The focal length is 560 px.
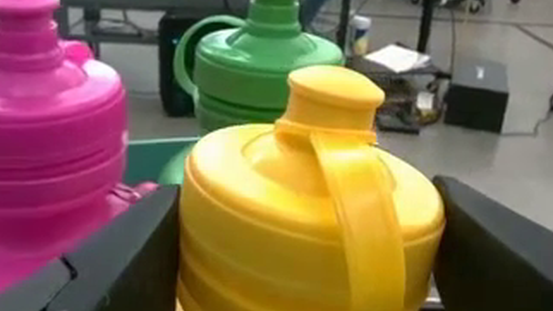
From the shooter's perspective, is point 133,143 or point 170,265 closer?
point 170,265

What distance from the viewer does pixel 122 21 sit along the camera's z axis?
120.19 inches

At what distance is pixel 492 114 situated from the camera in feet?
9.407

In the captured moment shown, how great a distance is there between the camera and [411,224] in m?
0.090

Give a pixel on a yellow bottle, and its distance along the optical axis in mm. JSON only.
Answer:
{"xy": [309, 244], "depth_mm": 83}

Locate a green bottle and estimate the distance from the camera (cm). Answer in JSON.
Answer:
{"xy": [270, 45], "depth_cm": 17.3}

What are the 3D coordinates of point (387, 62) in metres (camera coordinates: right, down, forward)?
(0.617, -0.520, 3.110)

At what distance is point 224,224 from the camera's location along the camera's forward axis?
0.088 meters

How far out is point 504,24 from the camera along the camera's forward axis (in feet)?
15.586

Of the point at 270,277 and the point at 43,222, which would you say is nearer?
the point at 270,277

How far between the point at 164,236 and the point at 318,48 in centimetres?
11.0

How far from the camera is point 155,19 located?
3091mm

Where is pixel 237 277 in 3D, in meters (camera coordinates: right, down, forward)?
(-0.006, 0.019, 0.087)

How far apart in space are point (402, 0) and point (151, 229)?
5142 mm

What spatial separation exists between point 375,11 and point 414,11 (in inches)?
14.26

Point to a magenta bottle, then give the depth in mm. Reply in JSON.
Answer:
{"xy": [28, 181], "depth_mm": 131}

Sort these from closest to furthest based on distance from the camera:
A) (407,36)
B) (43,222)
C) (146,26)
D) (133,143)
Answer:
1. (43,222)
2. (133,143)
3. (146,26)
4. (407,36)

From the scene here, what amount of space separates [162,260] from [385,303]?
0.034 metres

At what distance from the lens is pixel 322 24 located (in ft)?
11.279

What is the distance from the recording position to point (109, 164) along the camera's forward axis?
0.140 metres
